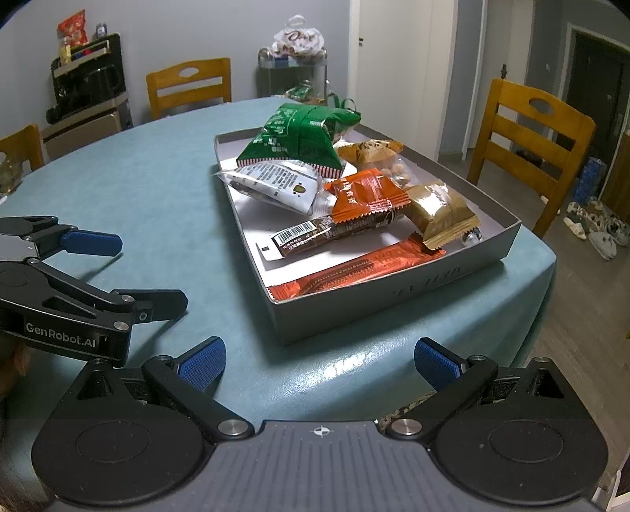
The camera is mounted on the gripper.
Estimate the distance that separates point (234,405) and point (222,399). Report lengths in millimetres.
7 mm
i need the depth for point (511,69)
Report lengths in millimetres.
2024 mm
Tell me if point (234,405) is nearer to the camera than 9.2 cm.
nope
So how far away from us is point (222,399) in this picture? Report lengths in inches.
4.9 in
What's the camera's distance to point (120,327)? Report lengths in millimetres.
94 mm
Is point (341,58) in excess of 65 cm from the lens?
yep
